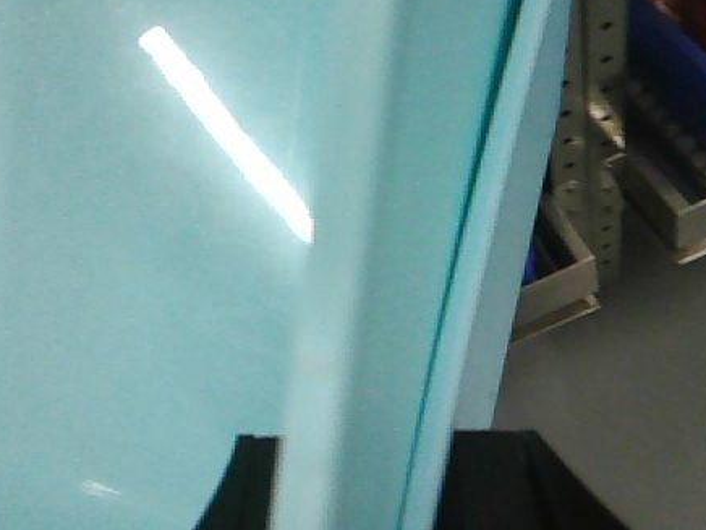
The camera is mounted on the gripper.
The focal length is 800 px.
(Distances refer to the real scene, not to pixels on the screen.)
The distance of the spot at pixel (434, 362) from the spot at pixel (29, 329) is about 14.5 centimeters.
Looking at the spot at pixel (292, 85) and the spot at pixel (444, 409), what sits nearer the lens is the spot at pixel (444, 409).
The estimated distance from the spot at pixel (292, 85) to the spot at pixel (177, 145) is 3.3 centimeters.
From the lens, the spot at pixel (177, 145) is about 20.3 centimeters away.
